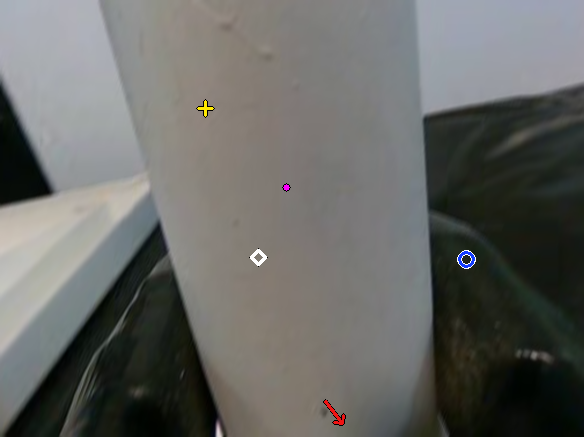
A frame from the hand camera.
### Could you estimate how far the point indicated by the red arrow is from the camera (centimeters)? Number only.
6.4

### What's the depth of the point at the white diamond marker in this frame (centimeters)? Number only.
5.7

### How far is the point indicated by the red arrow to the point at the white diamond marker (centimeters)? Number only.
2.6

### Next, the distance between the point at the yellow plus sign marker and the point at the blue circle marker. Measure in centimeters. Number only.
4.2

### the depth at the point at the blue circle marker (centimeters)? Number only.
6.8

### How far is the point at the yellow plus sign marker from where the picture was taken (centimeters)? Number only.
5.3

